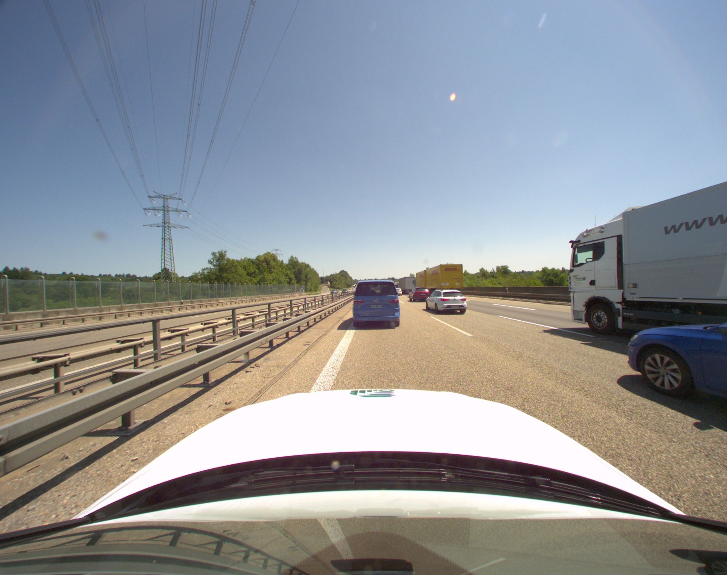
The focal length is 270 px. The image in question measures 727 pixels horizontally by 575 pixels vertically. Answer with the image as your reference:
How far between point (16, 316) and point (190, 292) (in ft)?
58.6

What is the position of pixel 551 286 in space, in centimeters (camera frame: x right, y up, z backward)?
(1695, -5, -2523)

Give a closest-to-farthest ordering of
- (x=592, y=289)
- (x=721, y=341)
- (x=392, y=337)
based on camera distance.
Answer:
(x=721, y=341) < (x=392, y=337) < (x=592, y=289)

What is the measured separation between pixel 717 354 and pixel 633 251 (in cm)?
566

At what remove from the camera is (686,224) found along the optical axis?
621cm

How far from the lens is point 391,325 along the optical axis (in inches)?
433

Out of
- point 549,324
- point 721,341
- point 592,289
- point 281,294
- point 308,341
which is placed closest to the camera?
point 721,341

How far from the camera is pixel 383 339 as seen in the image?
8037mm

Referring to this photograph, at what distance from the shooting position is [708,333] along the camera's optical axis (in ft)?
10.9

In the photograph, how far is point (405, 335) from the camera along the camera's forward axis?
342 inches

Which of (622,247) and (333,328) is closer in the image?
(622,247)

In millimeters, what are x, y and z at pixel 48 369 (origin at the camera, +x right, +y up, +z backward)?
(-5030, -1302, -4278)

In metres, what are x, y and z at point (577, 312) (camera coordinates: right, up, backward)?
(7.55, -0.96, -9.86)

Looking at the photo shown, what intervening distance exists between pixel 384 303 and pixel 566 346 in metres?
5.72

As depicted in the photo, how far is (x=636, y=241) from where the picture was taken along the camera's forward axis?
7.47 m

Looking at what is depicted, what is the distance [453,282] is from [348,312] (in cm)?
1668

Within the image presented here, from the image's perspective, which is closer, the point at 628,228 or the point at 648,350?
the point at 648,350

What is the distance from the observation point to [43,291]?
2013cm

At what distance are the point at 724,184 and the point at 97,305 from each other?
3649 centimetres

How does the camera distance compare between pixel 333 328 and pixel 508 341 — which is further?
pixel 333 328

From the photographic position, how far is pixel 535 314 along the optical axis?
1488cm

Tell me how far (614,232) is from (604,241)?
0.34 m

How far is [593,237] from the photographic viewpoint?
8963 millimetres
